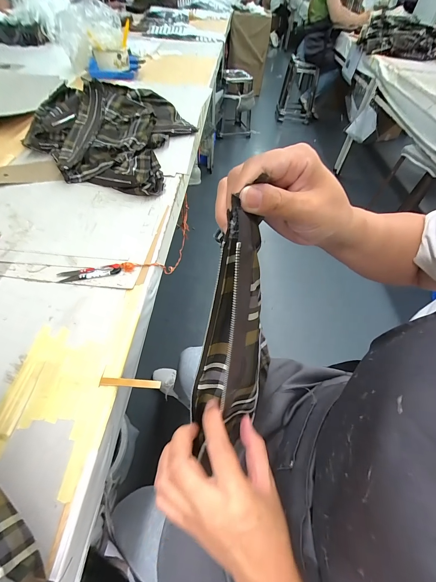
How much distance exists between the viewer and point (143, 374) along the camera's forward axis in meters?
1.06

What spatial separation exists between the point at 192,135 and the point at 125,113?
0.613 ft

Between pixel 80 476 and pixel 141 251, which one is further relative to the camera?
pixel 141 251

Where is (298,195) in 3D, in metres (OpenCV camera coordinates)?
(0.056, -0.067, 0.182)

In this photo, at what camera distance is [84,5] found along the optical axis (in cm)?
97.0

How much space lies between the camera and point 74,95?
0.72 metres

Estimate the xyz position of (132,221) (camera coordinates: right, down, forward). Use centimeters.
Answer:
(-17.7, -14.4, 54.2)

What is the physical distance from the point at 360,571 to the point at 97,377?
0.31 metres

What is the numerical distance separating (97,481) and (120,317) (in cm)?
20.4

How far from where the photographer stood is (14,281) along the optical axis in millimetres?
439

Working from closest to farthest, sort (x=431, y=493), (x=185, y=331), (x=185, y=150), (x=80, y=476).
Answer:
(x=431, y=493), (x=80, y=476), (x=185, y=150), (x=185, y=331)

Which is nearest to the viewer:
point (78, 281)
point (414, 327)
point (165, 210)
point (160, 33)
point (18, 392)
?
point (414, 327)

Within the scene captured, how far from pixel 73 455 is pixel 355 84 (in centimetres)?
245.4

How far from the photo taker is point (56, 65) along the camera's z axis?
124.1cm

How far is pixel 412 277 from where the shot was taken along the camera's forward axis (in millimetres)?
325

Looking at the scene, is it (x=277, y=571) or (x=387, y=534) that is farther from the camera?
(x=277, y=571)

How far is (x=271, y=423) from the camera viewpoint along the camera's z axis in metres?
0.43

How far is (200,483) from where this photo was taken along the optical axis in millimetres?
208

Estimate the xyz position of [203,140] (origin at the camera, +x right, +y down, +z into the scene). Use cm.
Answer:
(-9.2, -95.9, 166.3)

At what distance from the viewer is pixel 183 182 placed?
0.68 metres

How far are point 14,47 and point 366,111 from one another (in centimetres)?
188.3

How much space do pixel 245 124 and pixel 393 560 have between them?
2.72 meters
